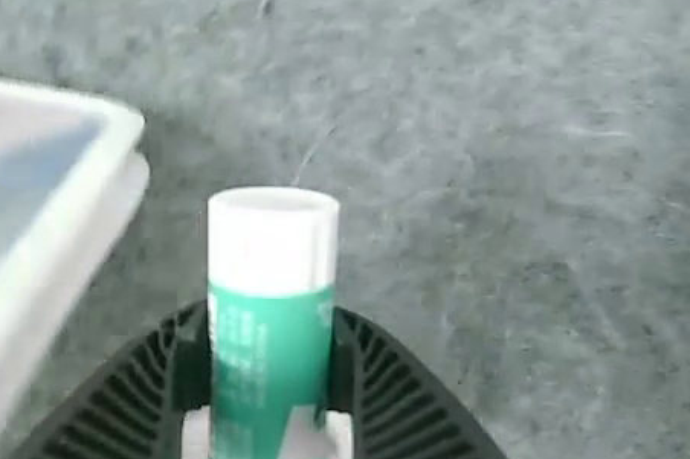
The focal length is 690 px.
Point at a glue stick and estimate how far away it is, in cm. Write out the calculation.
Location: (270, 235)
Opposite edges: (212, 383), (325, 384)
Apparent size = sqrt((325 - 212)^2 + (384 - 383)^2) = 113 px
Physical size ≈ 2.1 cm
Depth = focal length * physical size / apparent size = 690 * 2.1 / 113 = 12.8 cm
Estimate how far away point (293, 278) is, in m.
0.121
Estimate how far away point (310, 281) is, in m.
0.123
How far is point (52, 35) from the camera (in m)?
0.266
